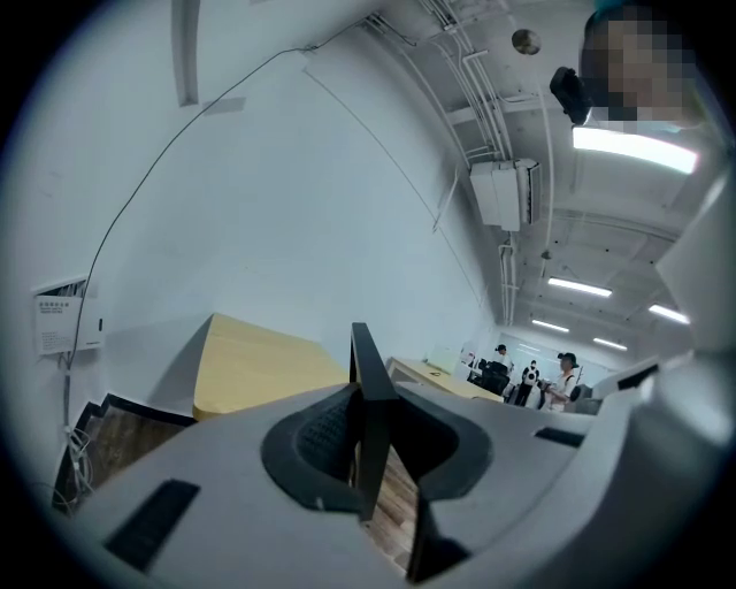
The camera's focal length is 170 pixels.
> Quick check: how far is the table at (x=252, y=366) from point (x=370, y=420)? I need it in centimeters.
52.1 cm.
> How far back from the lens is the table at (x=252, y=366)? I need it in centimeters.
44.2 cm.
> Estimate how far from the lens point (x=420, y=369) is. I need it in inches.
57.7 in.
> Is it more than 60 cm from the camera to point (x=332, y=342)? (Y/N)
Y.
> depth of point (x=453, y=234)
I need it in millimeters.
1906 mm.
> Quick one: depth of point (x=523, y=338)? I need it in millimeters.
4807 mm.
